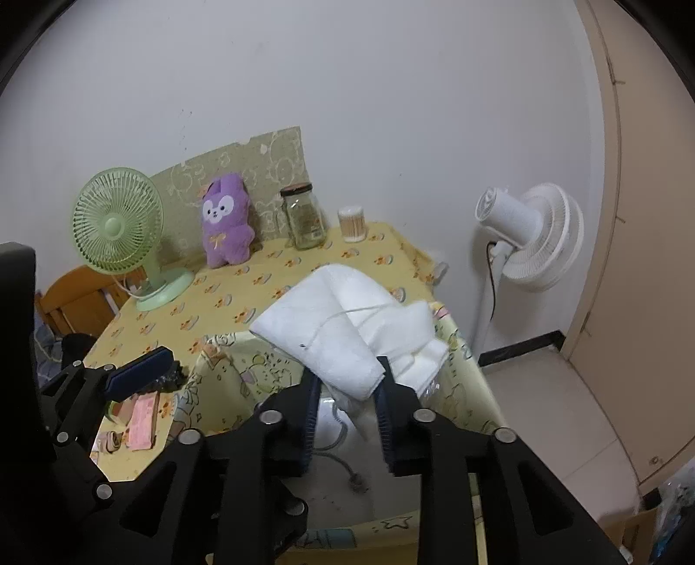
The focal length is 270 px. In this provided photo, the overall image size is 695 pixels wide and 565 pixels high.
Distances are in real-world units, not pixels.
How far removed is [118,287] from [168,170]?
1.473 ft

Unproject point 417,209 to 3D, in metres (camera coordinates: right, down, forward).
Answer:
(0.190, -0.232, 0.661)

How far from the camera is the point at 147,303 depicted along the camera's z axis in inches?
19.06

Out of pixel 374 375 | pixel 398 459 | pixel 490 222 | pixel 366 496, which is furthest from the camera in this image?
pixel 490 222

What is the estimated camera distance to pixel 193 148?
521mm

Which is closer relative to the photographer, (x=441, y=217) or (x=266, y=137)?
(x=266, y=137)

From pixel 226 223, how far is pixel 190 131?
28.3 centimetres

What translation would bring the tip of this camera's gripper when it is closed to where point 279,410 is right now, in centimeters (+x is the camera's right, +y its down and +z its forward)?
(-2.4, 0.3, -4.4)

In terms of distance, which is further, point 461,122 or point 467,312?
point 467,312

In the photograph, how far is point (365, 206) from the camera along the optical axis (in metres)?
0.650

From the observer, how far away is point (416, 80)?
472mm

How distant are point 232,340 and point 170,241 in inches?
25.37

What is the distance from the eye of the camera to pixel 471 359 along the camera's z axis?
0.146 m

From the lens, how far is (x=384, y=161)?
1.931 ft

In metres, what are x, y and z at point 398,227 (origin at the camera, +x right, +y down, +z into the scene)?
(0.140, -0.187, 0.685)

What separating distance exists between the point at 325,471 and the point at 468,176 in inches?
28.42

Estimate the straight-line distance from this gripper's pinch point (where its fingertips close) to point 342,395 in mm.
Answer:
26

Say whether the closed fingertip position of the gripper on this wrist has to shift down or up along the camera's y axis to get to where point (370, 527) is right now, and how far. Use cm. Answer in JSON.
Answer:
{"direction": "down", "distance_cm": 5.9}

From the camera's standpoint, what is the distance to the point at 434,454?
61mm

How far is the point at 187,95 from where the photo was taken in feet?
1.433

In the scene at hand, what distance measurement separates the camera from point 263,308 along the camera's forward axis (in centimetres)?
41.1

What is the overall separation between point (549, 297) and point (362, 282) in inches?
43.81

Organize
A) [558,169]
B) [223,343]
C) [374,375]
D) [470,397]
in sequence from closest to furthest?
[374,375], [470,397], [223,343], [558,169]

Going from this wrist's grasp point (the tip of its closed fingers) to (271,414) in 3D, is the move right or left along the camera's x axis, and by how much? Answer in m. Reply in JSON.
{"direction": "left", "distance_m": 0.025}

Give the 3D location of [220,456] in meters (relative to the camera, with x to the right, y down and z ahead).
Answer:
(-0.037, 0.047, 0.062)

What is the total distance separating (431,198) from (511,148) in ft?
0.979

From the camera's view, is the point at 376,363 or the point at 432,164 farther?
the point at 432,164
